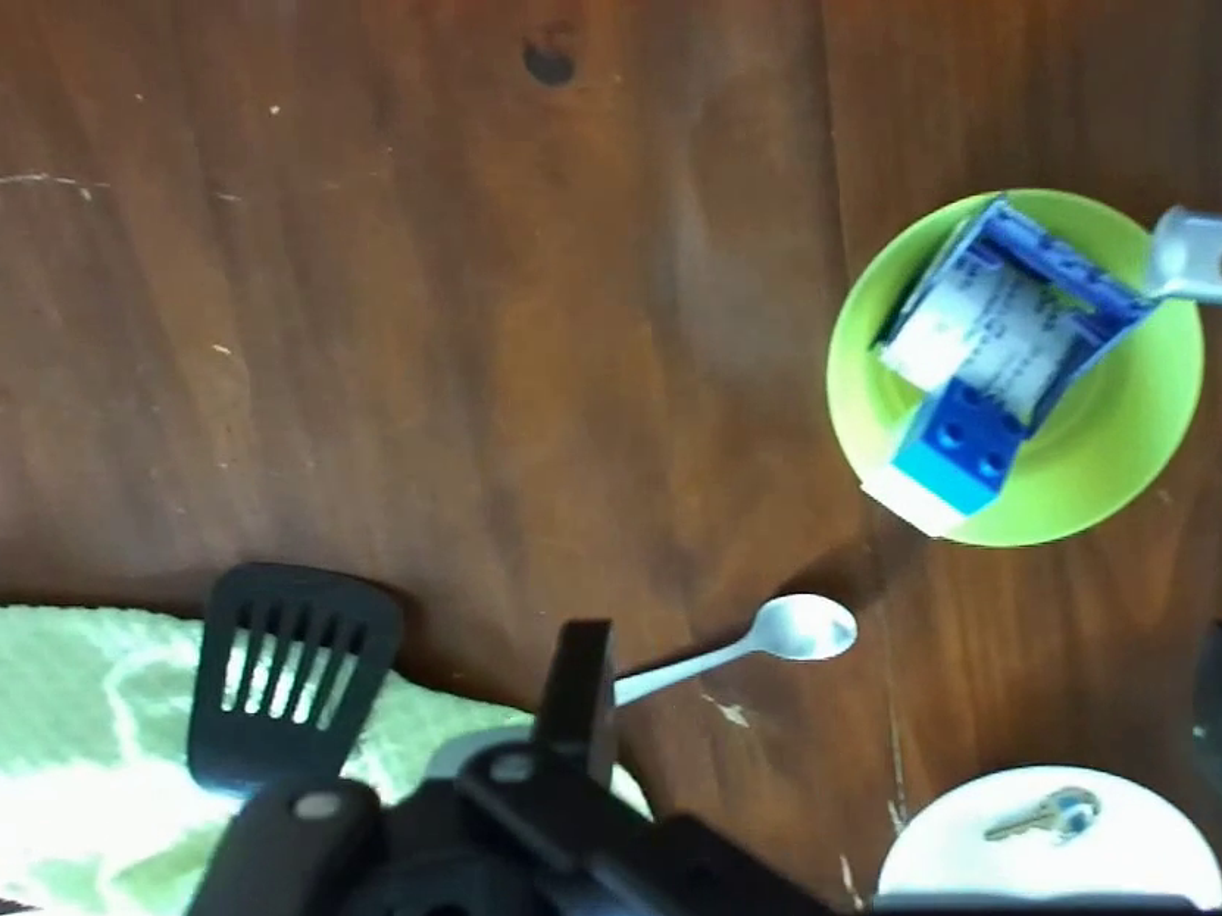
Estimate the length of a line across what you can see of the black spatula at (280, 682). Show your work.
Actual size ~ 7.8 cm
Edge pixels: (197, 671), (376, 696)
Size in the image = sqrt((376 - 197)**2 + (696 - 671)**2) = 181 px
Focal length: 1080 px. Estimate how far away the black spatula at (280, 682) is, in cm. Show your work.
Depth = focal length * actual size / size in the image = 1080 * 7.8 / 181 = 46.5 cm
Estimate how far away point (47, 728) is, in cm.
47.7
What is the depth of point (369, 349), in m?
0.429
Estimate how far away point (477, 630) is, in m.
0.468
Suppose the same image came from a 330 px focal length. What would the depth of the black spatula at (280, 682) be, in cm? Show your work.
Depth = focal length * actual size / size in the image = 330 * 7.8 / 181 = 14.2 cm
